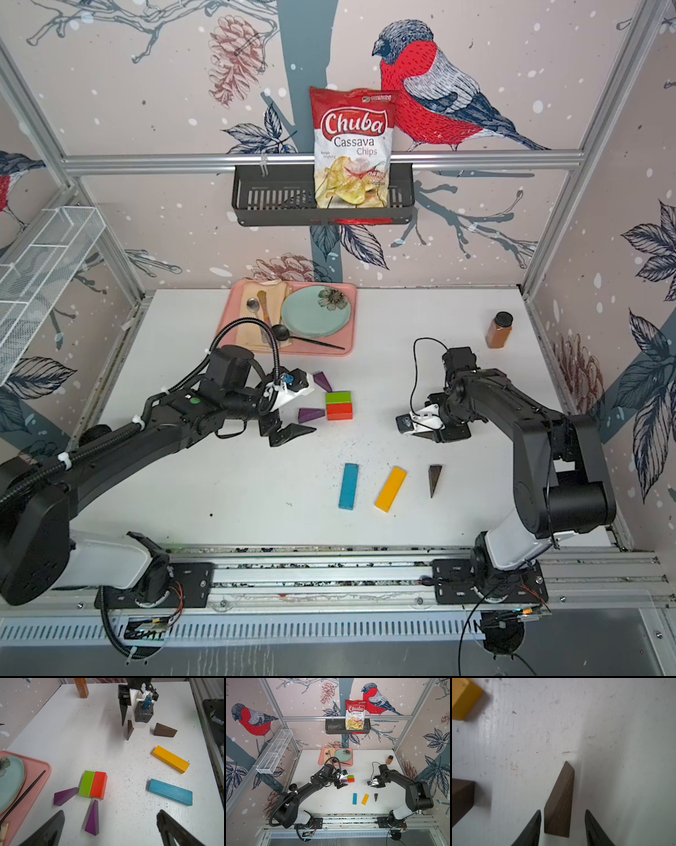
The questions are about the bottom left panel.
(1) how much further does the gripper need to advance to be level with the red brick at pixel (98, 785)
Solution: 120 millimetres
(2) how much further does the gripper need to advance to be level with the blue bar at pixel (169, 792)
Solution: 102 millimetres
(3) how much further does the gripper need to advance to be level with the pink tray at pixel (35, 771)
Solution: 199 millimetres
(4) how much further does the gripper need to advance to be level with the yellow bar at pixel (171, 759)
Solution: 167 millimetres
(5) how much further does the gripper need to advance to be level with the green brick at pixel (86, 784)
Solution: 125 millimetres
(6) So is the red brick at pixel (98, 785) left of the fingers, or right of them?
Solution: left
